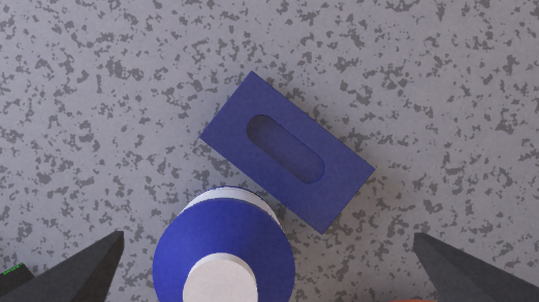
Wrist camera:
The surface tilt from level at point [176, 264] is 53 degrees.
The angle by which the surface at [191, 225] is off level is 53 degrees.
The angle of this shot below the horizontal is 87 degrees.
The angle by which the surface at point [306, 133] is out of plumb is 90 degrees.
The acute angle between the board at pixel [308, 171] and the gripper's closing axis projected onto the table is 38 degrees.
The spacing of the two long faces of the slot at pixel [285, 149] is 1.9 cm.
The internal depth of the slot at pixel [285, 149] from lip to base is 0.6 cm.
